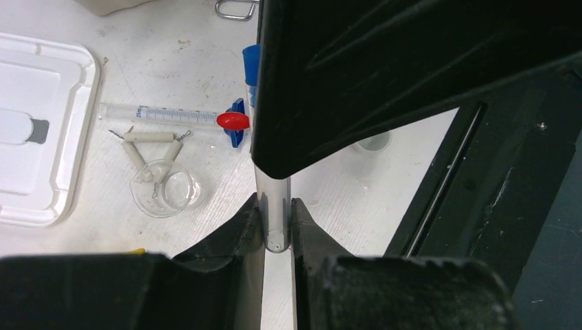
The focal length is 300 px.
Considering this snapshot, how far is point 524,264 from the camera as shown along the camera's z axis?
37.8 centimetres

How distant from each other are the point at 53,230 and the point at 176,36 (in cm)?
27.5

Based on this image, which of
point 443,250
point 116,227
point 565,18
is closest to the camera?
point 565,18

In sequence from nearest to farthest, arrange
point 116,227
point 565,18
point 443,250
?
point 565,18 < point 116,227 < point 443,250

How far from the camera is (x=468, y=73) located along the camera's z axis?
63 millimetres

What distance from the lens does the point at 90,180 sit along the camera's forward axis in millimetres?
350

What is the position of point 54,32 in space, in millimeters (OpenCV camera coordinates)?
(-289, -167, 361)

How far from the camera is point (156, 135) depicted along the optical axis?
1.154 ft

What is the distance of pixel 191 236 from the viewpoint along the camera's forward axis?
35.4 cm

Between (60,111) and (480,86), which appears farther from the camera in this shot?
(60,111)

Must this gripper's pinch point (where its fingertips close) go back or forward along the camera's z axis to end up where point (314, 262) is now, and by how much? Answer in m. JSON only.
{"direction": "back", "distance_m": 0.079}

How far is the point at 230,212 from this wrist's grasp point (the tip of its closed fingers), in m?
0.223

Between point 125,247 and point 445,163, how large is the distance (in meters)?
0.412

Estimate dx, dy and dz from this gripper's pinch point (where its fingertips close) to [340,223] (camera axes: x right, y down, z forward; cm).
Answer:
(6.9, 5.1, 21.9)

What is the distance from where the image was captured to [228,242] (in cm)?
8.6

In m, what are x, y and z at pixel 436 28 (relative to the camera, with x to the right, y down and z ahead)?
(0.030, -0.029, 0.061)

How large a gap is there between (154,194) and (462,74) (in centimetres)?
35.2

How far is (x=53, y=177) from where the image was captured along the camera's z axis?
34.3 cm

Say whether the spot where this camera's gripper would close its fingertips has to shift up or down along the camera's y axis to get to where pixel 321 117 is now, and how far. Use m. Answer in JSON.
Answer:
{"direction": "up", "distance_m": 0.030}

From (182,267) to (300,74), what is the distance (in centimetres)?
4.7

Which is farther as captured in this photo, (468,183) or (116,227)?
(468,183)

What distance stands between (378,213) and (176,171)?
0.836 feet

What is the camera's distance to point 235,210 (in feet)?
1.182

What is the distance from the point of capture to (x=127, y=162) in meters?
0.355

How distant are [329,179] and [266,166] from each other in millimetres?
291

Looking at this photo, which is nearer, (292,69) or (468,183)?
(292,69)

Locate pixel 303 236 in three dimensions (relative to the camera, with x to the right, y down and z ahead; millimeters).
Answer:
(4, 21, 90)
